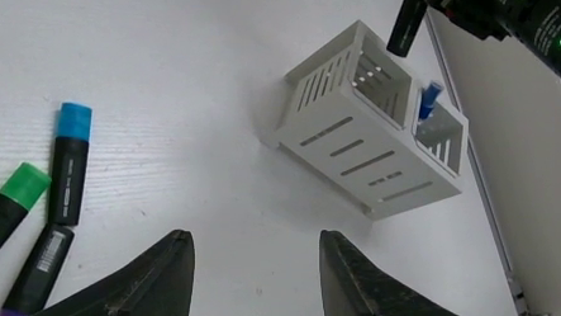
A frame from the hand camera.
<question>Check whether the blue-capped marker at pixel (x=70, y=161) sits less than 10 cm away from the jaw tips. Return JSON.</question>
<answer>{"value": false}</answer>
